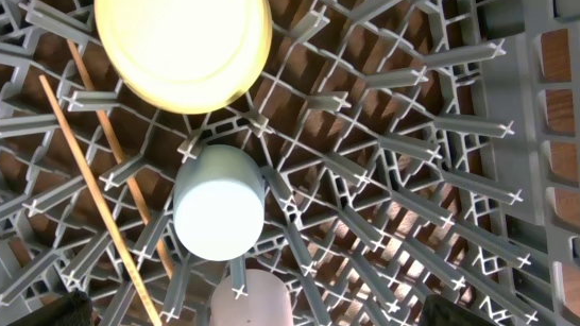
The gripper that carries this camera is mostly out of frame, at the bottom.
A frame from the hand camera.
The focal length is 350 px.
hmm, the yellow bowl at <187, 41>... left of my hand or right?
The lateral correction needed for the yellow bowl at <187, 41> is to the left.
What's the gripper-frame vertical offset between the gripper's line and the yellow bowl at <187, 41>? [cm]
In the eye-in-hand camera, the up/down gap between the gripper's aim and the yellow bowl at <187, 41> is 6.4 cm up.
Is the yellow bowl at <187, 41> beyond where the jaws end up after a 40 cm advance along their pointing direction? Write 1 for yes and 0 for no.
0
